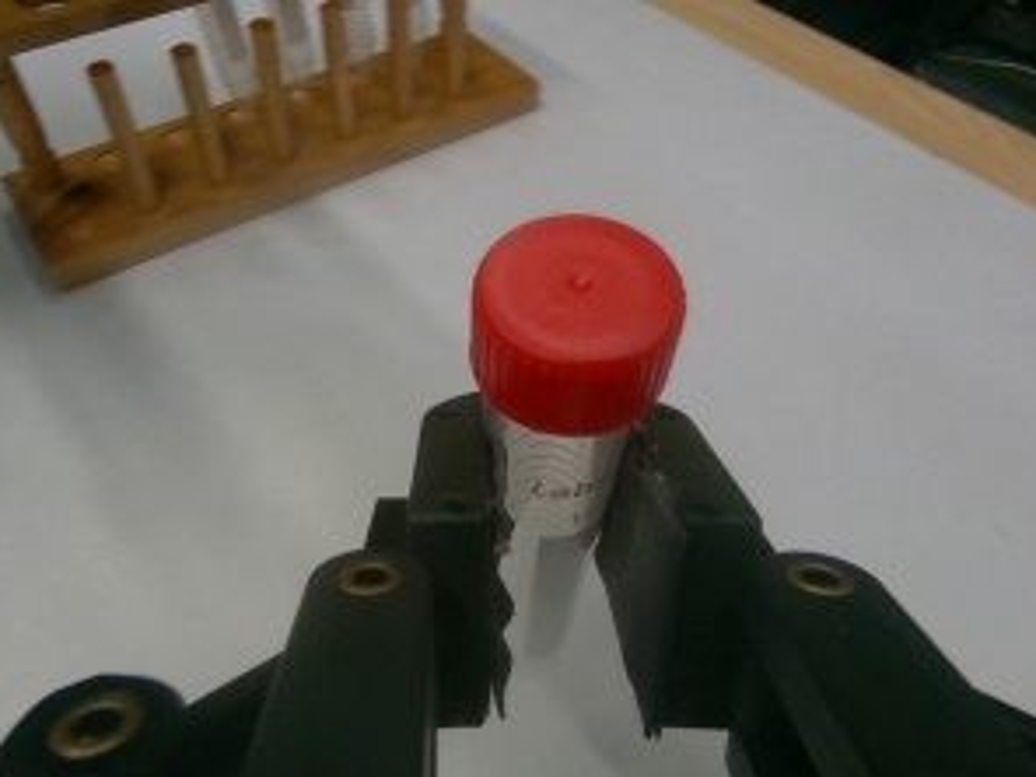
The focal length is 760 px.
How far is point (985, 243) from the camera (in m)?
0.328
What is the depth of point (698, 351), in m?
0.287
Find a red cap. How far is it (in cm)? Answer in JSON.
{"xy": [575, 295], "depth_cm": 7.6}
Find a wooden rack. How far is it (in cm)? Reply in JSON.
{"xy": [180, 180], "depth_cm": 31.8}
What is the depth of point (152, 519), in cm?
23.9
